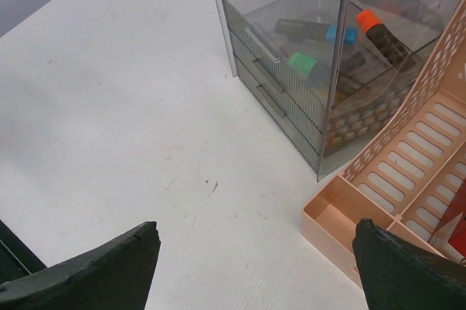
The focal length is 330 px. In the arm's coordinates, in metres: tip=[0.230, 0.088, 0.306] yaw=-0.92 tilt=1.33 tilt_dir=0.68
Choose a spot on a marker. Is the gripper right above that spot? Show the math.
Marker: pixel (301, 30)
Going straight down, the gripper lands at: (284, 304)
Gap right in the picture ≈ 0.038 m
Gap up in the picture ≈ 0.328 m
Picture right, in the arm's axes = (cos(yaw), sin(yaw)) = (cos(-0.92), sin(-0.92)) = (0.606, -0.796)
Picture up, in the arm's axes = (-sin(yaw), cos(yaw)) = (0.796, 0.606)
Move = gap right × picture right + gap up × picture up = 0.038 × (0.606, -0.796) + 0.328 × (0.796, 0.606) = (0.284, 0.169) m
Target = tip + move = (0.230, 0.088) + (0.284, 0.169) = (0.514, 0.257) m
Distance to move = √(0.284² + 0.169²) = 0.330 m
Lined up (within 0.02 m)? 0.330 ≥ 0.02, so no
